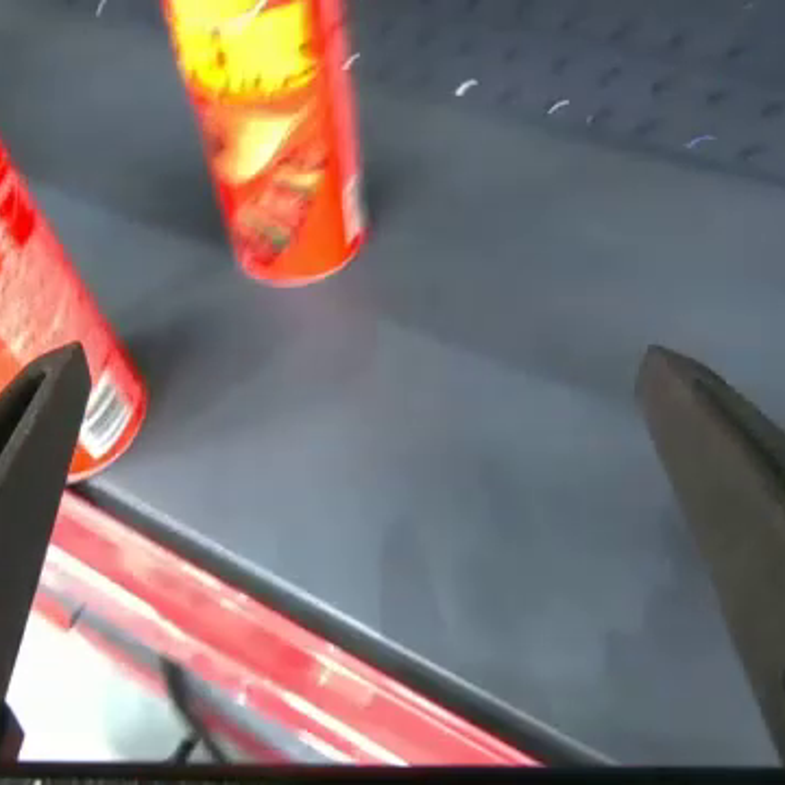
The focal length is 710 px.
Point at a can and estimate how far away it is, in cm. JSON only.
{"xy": [260, 46], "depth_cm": 24.5}
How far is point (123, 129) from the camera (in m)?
0.443
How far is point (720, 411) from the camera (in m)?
0.102
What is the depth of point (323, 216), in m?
0.322
